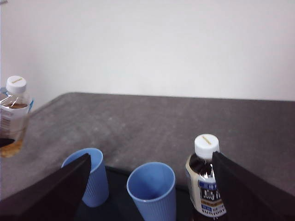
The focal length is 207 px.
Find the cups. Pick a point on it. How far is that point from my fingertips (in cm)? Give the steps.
Where the fingertips would meet: at (152, 159), depth ≈ 12.3 cm
Cups: at (152, 190), depth ≈ 40.4 cm
Ahead = object depth - fingertip depth = 40.4 - 12.3 = 28.1 cm
Right of the fingertips ≈ 0.2 cm
Down from the fingertips ≈ 12.8 cm
Distance = √(ahead² + right² + down²) = √(28.1² + 0.2² + 12.8²) = 30.9 cm
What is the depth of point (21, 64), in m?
1.093
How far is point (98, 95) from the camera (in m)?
0.979
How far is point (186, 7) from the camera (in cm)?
64.7
